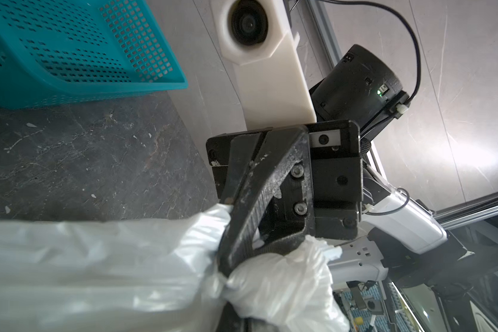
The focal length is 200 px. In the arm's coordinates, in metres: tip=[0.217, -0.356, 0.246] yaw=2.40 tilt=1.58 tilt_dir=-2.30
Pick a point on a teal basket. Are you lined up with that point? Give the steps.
Teal basket: at (50, 49)
Where the gripper would land if it went straight down: below the picture
Offset right in the picture ≈ -0.245 m
Offset up in the picture ≈ 0.288 m
Picture right, in the arm's axes = (cos(yaw), sin(yaw)) = (cos(2.40), sin(2.40)) = (-0.737, 0.675)
Picture up, in the arm's axes = (-sin(yaw), cos(yaw)) = (-0.675, -0.737)
Move = offset right · picture right + offset up · picture up = -0.245 · (-0.737, 0.675) + 0.288 · (-0.675, -0.737) = (-0.014, -0.378) m
Target = tip + move = (0.217, -0.356) + (-0.014, -0.378) = (0.203, -0.734) m
Distance to move = √((-0.014)² + (-0.378)²) = 0.378 m
Lined up (within 0.02 m)? 0.378 ≥ 0.02, so no
